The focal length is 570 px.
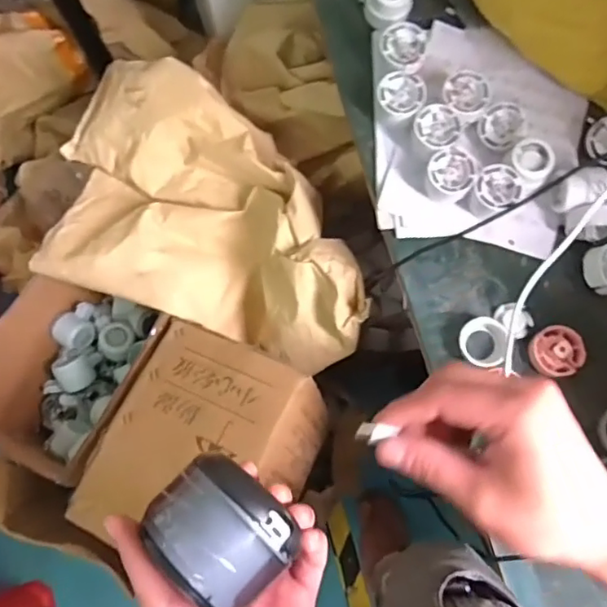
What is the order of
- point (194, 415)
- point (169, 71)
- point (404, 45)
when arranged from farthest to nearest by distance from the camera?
point (169, 71) → point (194, 415) → point (404, 45)

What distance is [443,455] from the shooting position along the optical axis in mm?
285

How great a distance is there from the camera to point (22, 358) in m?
0.931

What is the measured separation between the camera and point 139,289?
0.856 m

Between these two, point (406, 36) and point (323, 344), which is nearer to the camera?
point (406, 36)

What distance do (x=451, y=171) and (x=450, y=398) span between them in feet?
1.358

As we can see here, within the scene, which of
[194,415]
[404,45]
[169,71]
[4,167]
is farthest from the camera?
[4,167]

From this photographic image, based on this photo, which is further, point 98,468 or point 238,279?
point 238,279

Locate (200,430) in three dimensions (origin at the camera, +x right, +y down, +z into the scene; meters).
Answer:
(-0.136, 0.168, 0.755)

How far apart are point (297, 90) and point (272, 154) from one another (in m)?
0.103

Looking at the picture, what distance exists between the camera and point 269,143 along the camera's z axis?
86.4 cm

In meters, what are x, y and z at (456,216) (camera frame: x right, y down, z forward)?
(0.179, -0.102, 0.659)

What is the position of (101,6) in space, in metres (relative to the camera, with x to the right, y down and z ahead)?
(-0.449, -0.663, 1.302)

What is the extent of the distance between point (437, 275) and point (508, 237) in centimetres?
9.6

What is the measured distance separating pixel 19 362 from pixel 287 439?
1.547ft

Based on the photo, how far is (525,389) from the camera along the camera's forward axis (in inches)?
11.08

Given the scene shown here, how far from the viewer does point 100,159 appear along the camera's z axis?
3.008 feet

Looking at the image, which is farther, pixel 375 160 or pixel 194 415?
pixel 194 415

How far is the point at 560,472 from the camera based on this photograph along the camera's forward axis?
0.898ft

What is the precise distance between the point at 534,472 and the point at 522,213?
472 mm

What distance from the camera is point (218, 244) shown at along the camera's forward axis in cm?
90.5

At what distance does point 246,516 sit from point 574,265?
513mm

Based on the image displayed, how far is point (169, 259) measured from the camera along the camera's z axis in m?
0.861
